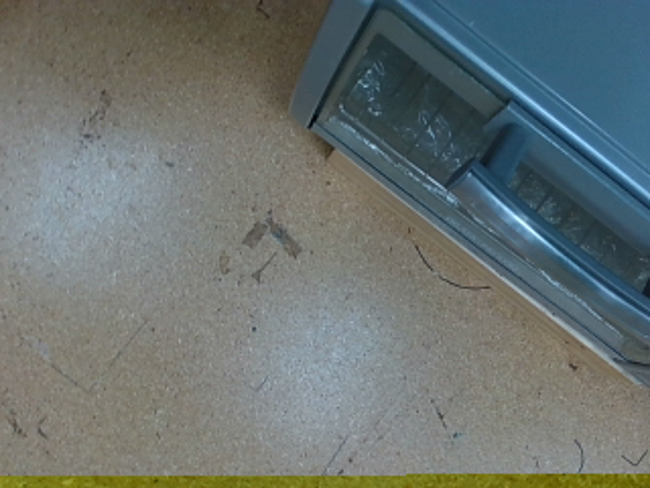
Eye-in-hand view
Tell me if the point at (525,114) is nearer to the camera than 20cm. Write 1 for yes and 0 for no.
0
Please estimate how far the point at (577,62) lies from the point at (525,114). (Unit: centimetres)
about 3.3cm
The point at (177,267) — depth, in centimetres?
about 50.7cm
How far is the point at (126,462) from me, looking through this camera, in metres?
about 0.502m
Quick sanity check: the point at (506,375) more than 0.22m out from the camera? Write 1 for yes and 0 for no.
1
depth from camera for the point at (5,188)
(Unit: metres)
about 0.489m
